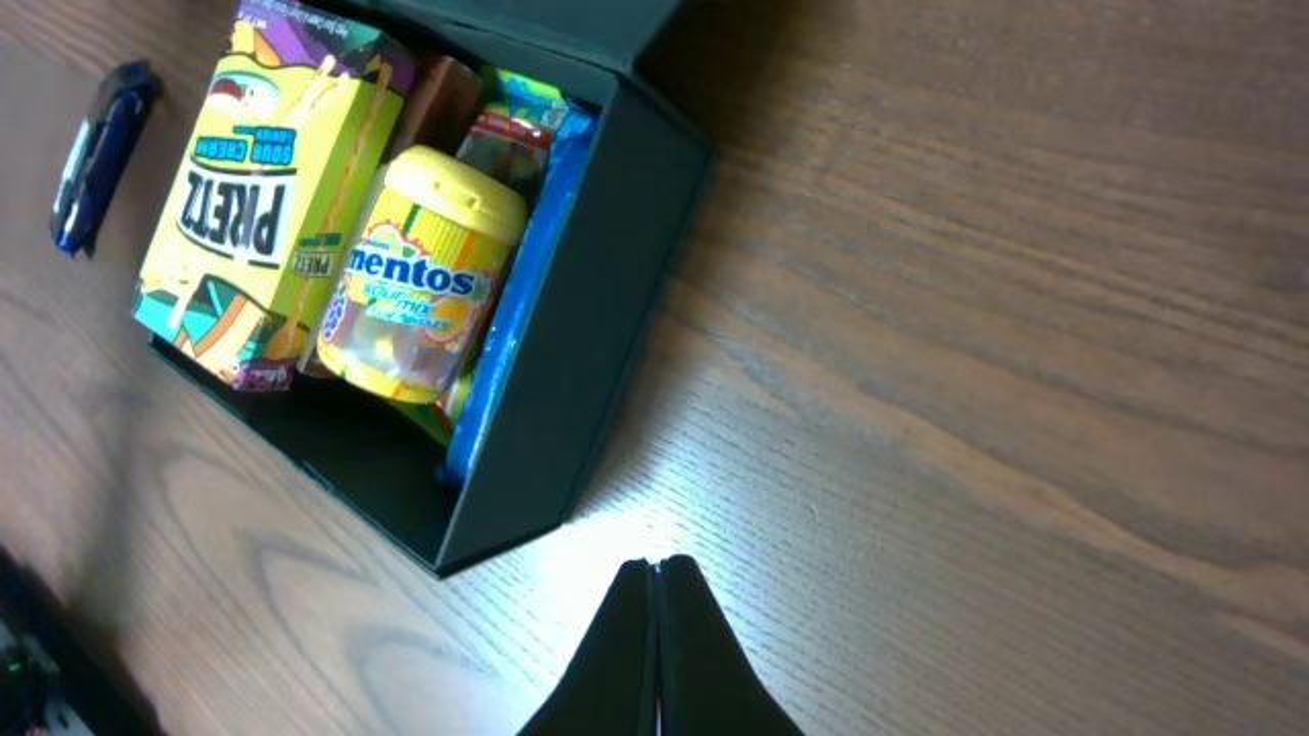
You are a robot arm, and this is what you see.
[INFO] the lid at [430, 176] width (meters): 0.021
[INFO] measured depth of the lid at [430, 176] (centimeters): 24.0
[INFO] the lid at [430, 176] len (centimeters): 5.2
